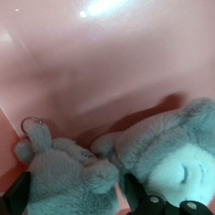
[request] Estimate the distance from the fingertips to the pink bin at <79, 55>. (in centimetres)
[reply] 10.8 cm
